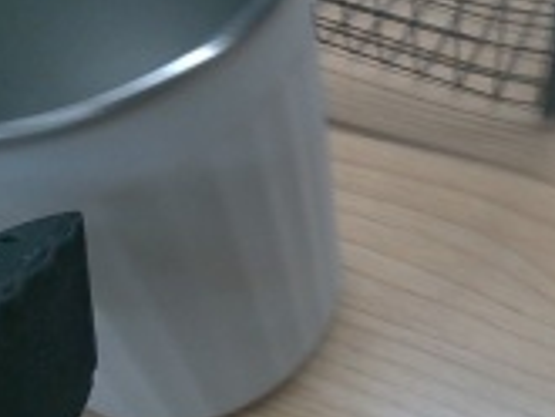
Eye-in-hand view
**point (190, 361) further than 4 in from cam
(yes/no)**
yes

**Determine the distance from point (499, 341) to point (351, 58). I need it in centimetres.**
12 cm

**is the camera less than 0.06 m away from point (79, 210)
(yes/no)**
no

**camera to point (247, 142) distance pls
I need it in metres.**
0.11 m

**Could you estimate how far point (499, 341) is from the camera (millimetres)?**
179 mm

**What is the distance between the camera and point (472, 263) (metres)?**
0.19 m

